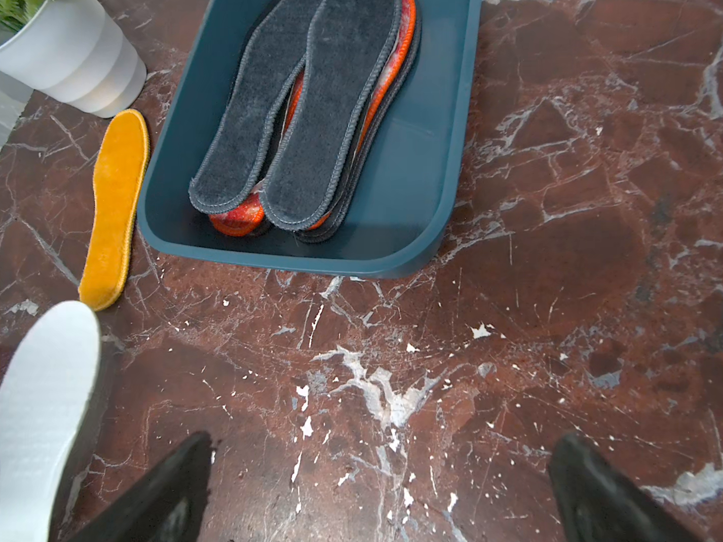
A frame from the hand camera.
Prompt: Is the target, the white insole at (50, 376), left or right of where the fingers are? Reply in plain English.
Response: Horizontally, the white insole at (50, 376) is offset from the gripper to the left.

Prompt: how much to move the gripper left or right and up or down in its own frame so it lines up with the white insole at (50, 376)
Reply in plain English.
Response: The in-plane displacement from the gripper axis to the white insole at (50, 376) amounts to 28.8cm left and 13.5cm down.

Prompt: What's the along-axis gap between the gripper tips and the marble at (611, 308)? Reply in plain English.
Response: The gripper's remaining advance to be level with the marble at (611, 308) is 11.9cm.

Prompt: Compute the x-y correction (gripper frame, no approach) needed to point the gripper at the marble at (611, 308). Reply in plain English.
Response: In the tool frame, pointing the fingers straight at the marble at (611, 308) calls for a shift of 14.7cm right and 3.9cm down.

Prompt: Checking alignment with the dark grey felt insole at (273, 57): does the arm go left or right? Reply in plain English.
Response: To center on the dark grey felt insole at (273, 57), the arm must translate left.

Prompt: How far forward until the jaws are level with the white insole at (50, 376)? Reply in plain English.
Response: Along the gripper's pointing direction, the white insole at (50, 376) lies ahead of the fingertips by 15.7cm.

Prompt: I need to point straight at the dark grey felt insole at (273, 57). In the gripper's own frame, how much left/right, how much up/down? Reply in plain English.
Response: The alignment correction needed for the dark grey felt insole at (273, 57) in the end effector's frame is 10.1cm left and 9.8cm up.

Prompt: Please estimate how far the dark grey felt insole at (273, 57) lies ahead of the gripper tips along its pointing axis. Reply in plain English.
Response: Along where the gripper points, the separation between its tips and the dark grey felt insole at (273, 57) is 30.1cm.

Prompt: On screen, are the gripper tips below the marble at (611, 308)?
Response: Yes.

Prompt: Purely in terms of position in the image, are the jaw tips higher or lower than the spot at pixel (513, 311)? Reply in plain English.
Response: In the image, the jaw tips appear lower than the spot at pixel (513, 311).

